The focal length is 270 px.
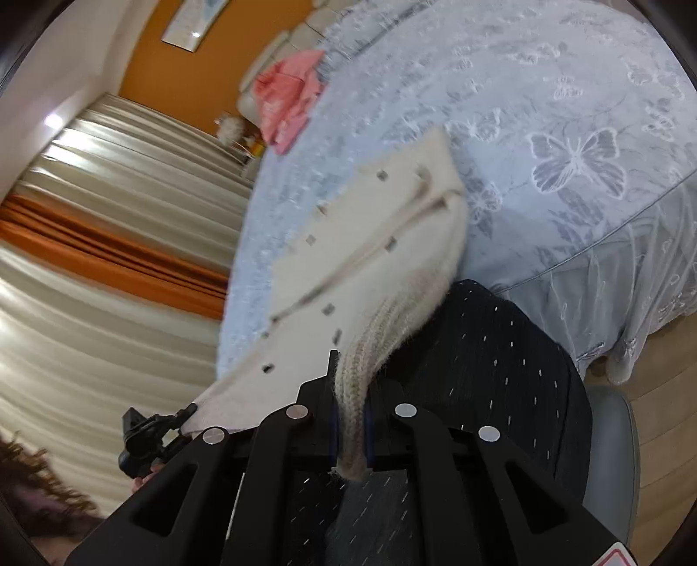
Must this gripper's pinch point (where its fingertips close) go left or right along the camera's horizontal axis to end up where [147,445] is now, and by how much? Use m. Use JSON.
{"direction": "left", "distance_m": 0.312}

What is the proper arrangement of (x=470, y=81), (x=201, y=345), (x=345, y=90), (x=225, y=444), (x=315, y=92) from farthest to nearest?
1. (x=201, y=345)
2. (x=315, y=92)
3. (x=345, y=90)
4. (x=470, y=81)
5. (x=225, y=444)

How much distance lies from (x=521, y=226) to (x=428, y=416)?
288mm

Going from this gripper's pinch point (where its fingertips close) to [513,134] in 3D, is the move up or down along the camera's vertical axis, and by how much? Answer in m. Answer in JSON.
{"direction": "up", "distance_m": 0.274}

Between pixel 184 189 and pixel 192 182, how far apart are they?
10.9cm

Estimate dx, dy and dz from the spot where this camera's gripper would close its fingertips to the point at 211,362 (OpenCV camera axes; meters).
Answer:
(-0.837, 0.380, 1.315)

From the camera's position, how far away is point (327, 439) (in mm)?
71

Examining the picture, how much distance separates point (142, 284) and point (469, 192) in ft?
5.404

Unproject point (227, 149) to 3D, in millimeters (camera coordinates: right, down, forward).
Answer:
(-1243, -1463, 2252)

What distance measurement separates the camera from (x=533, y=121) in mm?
269

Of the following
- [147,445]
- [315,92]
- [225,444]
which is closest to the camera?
[225,444]

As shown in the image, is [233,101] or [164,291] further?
[233,101]

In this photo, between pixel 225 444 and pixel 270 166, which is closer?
pixel 225 444

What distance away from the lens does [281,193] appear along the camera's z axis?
3.191ft

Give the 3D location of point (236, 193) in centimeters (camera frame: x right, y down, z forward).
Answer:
(-99.7, -88.1, 212.0)

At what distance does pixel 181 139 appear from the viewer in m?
1.849

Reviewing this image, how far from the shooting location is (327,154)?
2.532ft

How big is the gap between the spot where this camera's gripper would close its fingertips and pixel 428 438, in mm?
68

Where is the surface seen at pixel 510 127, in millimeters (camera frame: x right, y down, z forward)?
(246, -254, 302)

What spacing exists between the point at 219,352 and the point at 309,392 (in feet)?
3.341

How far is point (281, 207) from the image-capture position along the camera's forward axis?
0.904 m

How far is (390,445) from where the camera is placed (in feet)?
0.223

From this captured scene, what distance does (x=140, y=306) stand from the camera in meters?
1.225

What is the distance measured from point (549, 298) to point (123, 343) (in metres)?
1.697

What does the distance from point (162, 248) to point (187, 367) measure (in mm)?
809

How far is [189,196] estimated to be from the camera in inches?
69.35
